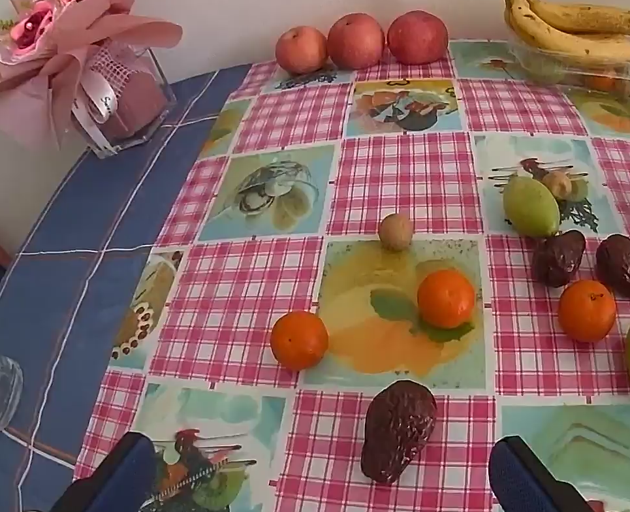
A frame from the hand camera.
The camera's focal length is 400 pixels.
nearer the camera? the point at (393, 428) or the point at (549, 215) The point at (393, 428) is nearer.
In this image, is the point at (625, 369) over 8 cm away from the camera? Yes
What depth does the camera see the point at (431, 319) at? I need it in cm. It's roughly 23.2 cm from the lens.
is the camera less than 32 cm away from the point at (583, 292) Yes
